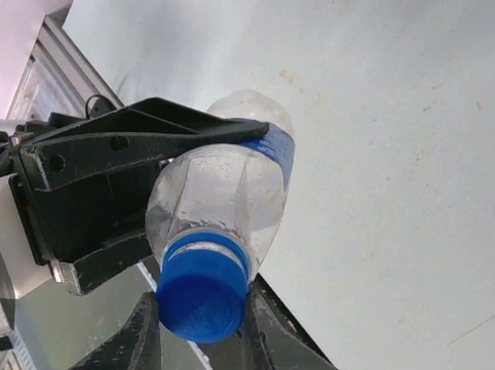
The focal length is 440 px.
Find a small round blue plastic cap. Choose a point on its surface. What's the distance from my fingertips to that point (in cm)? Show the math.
Where the fingertips would meet: at (204, 299), depth ≈ 14.9 cm
Small round blue plastic cap: at (201, 292), depth ≈ 13.5 cm
Ahead = object depth − fingertip depth = 13.5 − 14.9 = -1.4 cm
Right of the fingertips ≈ -0.1 cm
Down from the fingertips ≈ -0.4 cm
Distance = √(ahead² + right² + down²) = √((-1.4)² + (-0.1)² + (-0.4)²) = 1.5 cm
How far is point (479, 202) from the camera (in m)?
0.340
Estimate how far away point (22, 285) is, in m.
0.228
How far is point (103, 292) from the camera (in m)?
0.643
